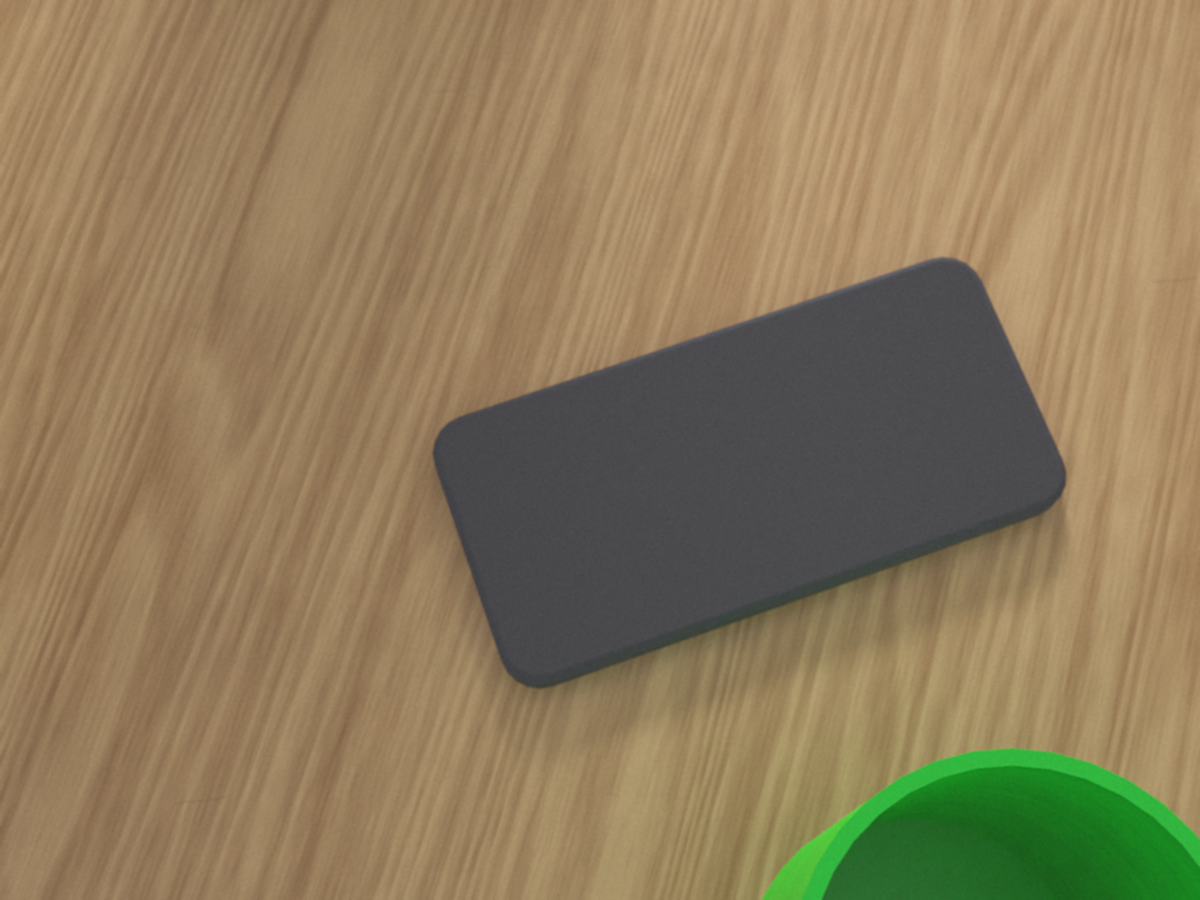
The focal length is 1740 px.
Depth of the phone near x=744, y=470 from the viewer in cm?
41.8

Estimate the distance from the camera to the spot at x=260, y=449. (in cm)
42.9

Give the depth of the spot at x=535, y=470 relative to the camera. (in cm)
41.8

Depth of the spot at x=721, y=398 from the viewer in cm?
42.3

How far is the spot at x=864, y=549 from where the picture was taken in cm?
41.2

The spot at x=805, y=145 — depth in cm?
45.3

Which is closer: the spot at x=936, y=791, the spot at x=629, y=810?
spot at x=936, y=791

